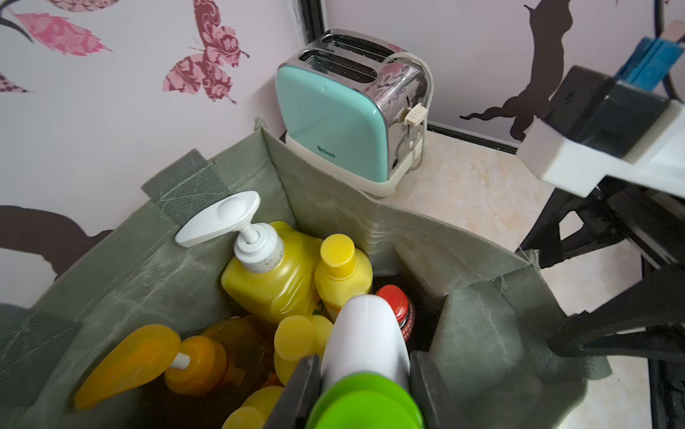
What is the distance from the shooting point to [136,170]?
445 millimetres

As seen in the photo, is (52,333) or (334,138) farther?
(334,138)

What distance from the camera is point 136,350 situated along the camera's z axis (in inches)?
6.33

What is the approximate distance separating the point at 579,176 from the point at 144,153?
0.534 meters

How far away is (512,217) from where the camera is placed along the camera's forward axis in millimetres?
492

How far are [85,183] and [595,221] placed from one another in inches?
22.31

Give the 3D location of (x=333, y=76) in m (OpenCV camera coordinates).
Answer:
(-0.013, -0.203, 0.437)

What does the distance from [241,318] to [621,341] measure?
276 mm

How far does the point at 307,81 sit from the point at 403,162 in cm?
21.8

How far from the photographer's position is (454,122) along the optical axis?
68.2 cm

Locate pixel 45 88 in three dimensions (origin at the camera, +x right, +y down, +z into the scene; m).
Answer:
(-0.335, -0.133, 0.336)

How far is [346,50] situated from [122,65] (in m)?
0.322

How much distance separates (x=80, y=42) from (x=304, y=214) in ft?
1.120

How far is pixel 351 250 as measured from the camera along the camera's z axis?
21.7 cm

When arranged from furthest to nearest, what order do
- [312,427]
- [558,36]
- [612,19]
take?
[558,36]
[612,19]
[312,427]

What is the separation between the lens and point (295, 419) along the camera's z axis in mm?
66

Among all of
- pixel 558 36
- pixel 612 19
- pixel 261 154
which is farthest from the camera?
pixel 558 36

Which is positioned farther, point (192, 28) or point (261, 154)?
point (192, 28)

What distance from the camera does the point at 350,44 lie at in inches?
19.66

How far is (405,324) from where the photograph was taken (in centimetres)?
24.3

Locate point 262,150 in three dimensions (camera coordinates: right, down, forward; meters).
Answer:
(-0.063, -0.048, 0.225)

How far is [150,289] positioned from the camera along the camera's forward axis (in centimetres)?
19.1
